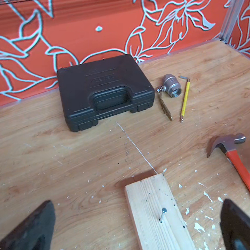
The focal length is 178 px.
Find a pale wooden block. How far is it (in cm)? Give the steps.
Location: (161, 231)
Endpoints: (139, 239), (184, 221)
Size in pixels = √((184 − 139)² + (239 − 221)²) = 48 px
True size ≈ 7.9 cm
Distance from the camera = focal length × true size ÷ size in pixels = 178 × 7.9 ÷ 48 = 29.3 cm
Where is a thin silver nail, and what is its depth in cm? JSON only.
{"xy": [163, 212], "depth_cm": 26.0}
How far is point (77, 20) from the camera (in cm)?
45.8
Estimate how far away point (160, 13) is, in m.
0.575
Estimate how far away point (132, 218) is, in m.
0.305
